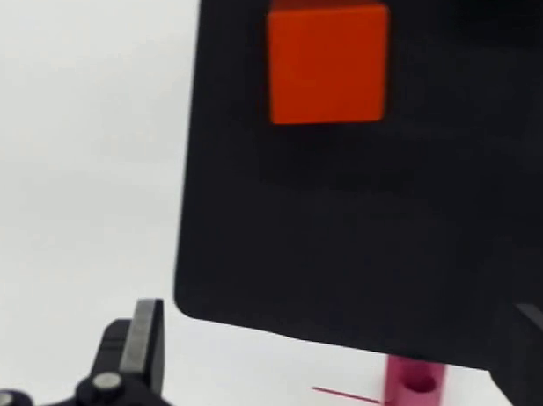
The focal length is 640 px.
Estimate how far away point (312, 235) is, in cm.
43.9
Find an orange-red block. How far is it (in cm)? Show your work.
Pixel: (327, 26)
Edges: (268, 58), (386, 56)
Size in the image = √((386 − 268)² + (58 − 56)²) = 118 px
True size ≈ 5.0 cm
Depth = focal length × true size ÷ size in the image = 640 × 5.0 ÷ 118 = 27.1 cm
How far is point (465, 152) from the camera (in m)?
0.40
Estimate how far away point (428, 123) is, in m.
0.39
